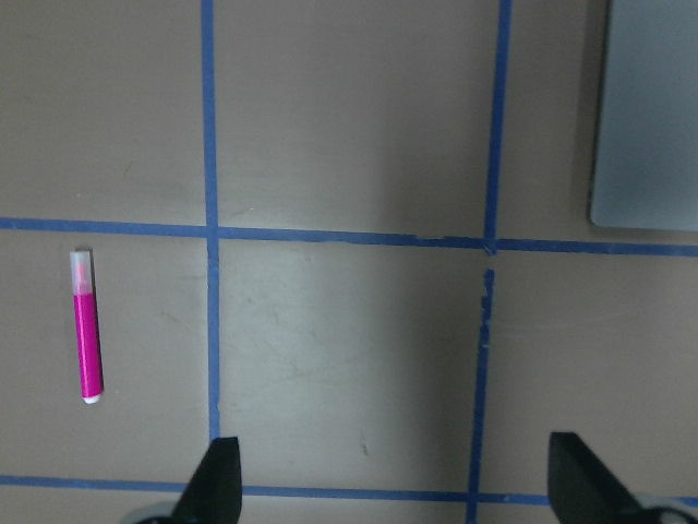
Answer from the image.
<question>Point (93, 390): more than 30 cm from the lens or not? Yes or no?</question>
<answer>Yes</answer>
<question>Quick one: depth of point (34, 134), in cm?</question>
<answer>42.0 cm</answer>
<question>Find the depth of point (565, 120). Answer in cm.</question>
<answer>42.2 cm</answer>
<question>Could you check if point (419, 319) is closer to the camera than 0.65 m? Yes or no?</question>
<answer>Yes</answer>
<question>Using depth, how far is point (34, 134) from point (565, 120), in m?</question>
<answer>0.443 m</answer>
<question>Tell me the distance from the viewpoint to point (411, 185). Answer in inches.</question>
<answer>16.9 in</answer>
